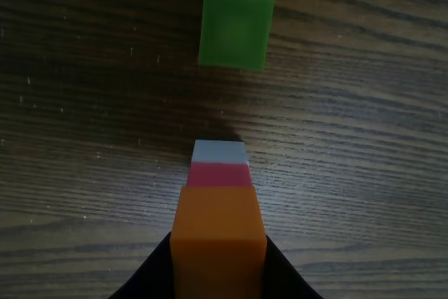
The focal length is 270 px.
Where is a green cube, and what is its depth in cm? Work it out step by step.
Pixel: (236, 31)
Endpoints: (200, 29), (268, 35)
Size in pixels = √((268 - 200)² + (35 - 29)²) = 68 px
True size ≈ 2.6 cm
Distance from the camera = focal length × true size / size in pixels = 270 × 2.6 / 68 = 10.3 cm
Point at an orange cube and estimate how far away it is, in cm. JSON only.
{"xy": [219, 241], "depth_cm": 7.6}
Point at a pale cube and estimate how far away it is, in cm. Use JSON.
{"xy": [220, 153], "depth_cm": 12.7}
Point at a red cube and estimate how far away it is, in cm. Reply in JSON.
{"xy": [219, 175], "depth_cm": 10.7}
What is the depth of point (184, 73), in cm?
13.1
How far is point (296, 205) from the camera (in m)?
0.158
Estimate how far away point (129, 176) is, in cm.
15.0
